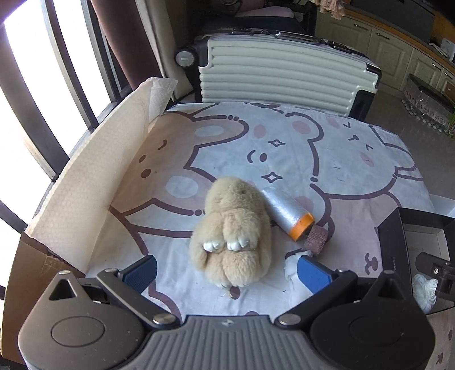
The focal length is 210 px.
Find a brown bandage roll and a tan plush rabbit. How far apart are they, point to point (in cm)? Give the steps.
Brown bandage roll: pixel (316, 239), depth ≈ 27.1 cm
Tan plush rabbit: pixel (232, 230), depth ≈ 25.0 cm
Gap in the image plane ≈ 11.7 cm
Depth gap = 27.1 - 25.0 = 2.1 cm
Total distance = √(gap in the image plane² + depth gap²) = √(11.7² + 2.1²) = 11.9 cm
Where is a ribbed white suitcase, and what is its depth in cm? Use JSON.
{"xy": [284, 74], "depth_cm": 43.8}
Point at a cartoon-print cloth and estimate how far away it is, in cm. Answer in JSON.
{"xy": [284, 148], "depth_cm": 42.7}
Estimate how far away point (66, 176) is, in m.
0.24
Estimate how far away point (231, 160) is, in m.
0.41
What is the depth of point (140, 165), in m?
0.43
